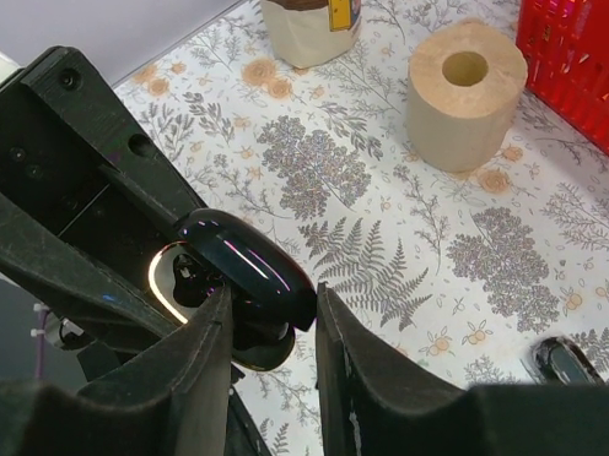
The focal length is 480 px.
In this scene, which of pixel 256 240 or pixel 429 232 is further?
pixel 429 232

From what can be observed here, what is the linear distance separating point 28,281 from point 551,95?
20.80 inches

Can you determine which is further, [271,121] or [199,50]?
[199,50]

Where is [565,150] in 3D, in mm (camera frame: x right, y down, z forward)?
(276, -83, 523)

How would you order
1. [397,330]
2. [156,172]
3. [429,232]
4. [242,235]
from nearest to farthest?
[242,235] → [156,172] → [397,330] → [429,232]

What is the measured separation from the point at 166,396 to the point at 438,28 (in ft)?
2.081

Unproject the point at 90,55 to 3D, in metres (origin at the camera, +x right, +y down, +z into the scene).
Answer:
(-0.307, -0.247, 0.675)

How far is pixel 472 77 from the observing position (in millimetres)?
473

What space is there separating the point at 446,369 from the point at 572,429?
0.463 m

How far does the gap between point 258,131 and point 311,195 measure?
11.3 cm

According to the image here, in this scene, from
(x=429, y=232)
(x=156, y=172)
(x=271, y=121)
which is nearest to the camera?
(x=156, y=172)

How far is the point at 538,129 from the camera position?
537 millimetres

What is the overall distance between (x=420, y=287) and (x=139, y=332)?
1.185ft

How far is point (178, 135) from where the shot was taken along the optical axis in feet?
2.021

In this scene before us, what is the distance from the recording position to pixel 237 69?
63.9 cm

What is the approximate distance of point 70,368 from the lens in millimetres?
527

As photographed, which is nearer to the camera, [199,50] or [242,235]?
[242,235]

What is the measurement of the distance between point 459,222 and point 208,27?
17.27 inches

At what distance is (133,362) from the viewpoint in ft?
0.283

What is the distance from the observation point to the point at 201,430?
7.7cm

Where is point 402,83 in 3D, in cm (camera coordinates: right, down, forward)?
(11.7, -17.3, 58.8)

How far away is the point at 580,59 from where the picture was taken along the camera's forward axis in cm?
45.1

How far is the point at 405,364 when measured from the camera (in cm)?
8.7
